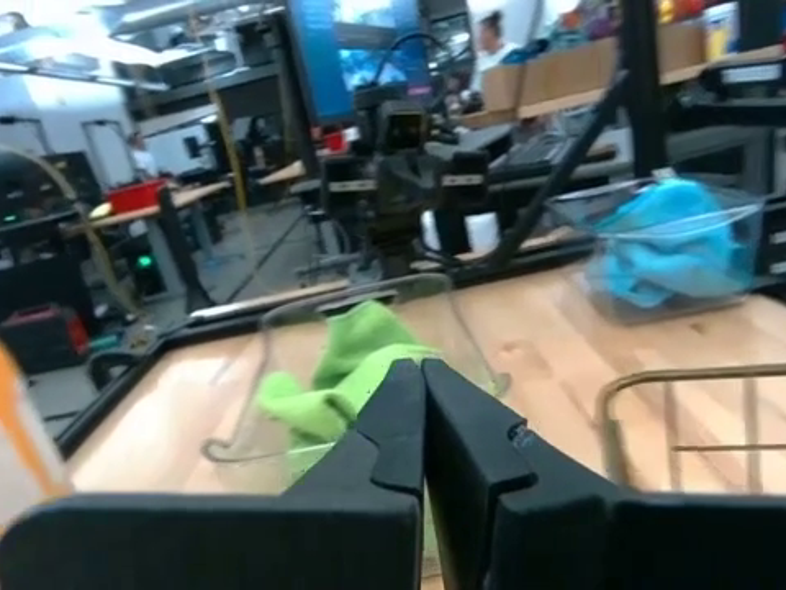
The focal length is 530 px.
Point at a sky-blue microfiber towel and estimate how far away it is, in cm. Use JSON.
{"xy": [673, 254], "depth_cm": 51.4}
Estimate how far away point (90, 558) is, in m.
0.036
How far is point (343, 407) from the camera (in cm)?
35.1
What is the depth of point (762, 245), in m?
0.727
